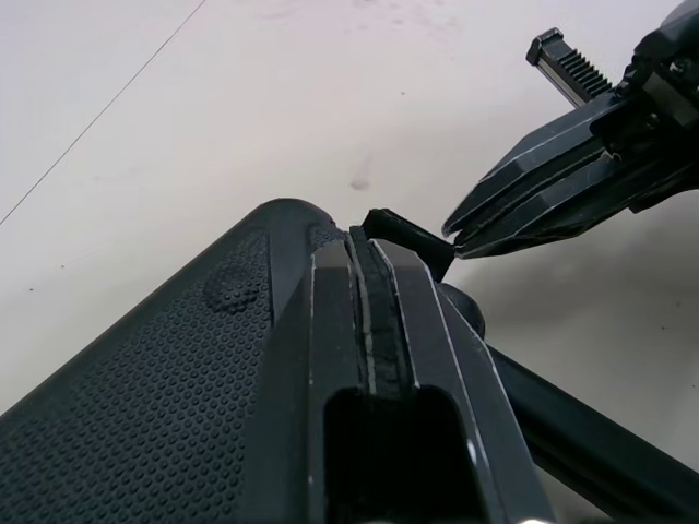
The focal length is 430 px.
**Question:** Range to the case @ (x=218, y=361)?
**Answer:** 9.8 cm

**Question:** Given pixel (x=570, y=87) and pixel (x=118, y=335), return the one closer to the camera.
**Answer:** Pixel (x=118, y=335)

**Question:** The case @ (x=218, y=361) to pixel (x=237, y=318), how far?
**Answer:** 1.1 cm

